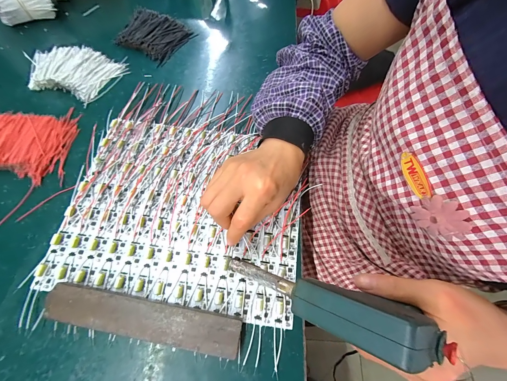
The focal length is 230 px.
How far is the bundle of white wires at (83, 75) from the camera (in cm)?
38.4
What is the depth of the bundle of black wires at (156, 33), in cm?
42.5
